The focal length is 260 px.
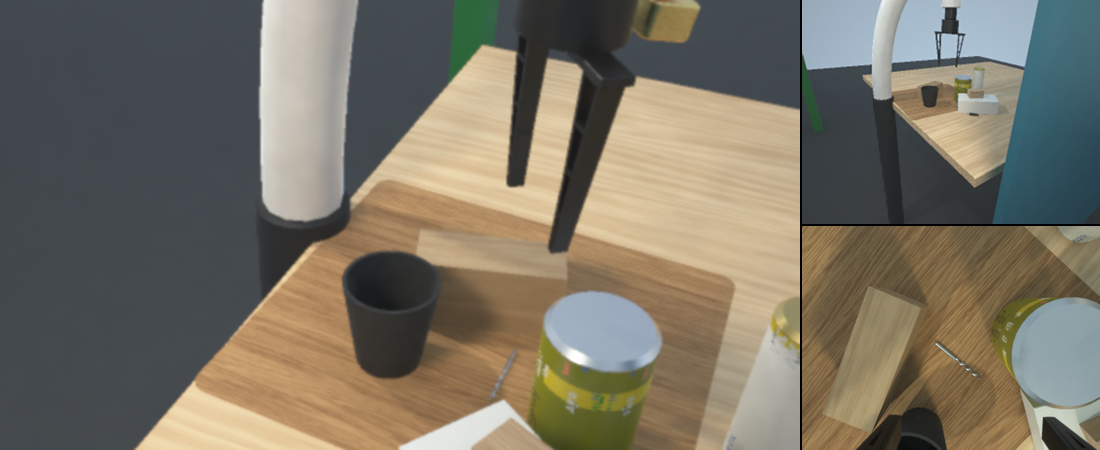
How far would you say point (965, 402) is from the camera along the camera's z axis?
28.5cm

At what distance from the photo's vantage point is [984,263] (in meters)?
0.264

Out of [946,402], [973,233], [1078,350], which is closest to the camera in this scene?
[1078,350]

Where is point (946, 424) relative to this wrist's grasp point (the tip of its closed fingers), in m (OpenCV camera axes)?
(-0.014, 0.054, 0.163)

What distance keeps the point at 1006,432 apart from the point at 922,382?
10.9 centimetres

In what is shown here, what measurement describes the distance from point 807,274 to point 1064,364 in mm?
258

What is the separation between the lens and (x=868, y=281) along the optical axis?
26.9 centimetres

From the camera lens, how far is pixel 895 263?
26.6cm

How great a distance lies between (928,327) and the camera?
27.4cm

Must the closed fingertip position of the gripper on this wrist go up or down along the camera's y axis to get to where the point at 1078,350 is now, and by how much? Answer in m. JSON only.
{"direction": "up", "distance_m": 0.035}

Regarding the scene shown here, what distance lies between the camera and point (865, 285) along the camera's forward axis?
269 mm

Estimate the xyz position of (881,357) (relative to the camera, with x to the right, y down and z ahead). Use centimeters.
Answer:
(-5.8, 1.6, 21.7)

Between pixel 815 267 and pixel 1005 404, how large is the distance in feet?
0.810

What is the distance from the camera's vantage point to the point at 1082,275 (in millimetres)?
264

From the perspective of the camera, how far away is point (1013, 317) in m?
0.198

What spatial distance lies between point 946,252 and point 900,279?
0.179 feet

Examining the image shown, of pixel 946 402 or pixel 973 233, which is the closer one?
pixel 973 233

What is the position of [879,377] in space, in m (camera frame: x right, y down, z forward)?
(-0.061, 0.034, 0.220)

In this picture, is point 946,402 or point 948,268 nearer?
point 948,268

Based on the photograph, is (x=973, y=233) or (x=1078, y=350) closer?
(x=1078, y=350)

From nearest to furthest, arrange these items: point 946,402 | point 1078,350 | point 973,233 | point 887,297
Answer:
point 1078,350 → point 887,297 → point 973,233 → point 946,402

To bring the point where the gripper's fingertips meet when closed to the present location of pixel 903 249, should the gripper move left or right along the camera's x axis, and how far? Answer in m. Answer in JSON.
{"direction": "left", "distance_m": 0.058}

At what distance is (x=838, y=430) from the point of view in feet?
0.963

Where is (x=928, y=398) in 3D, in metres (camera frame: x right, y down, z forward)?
(-0.025, 0.066, 0.286)

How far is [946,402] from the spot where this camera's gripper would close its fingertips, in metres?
0.163

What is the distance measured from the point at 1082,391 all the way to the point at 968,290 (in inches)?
5.76

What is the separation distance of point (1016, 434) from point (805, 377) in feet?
0.793
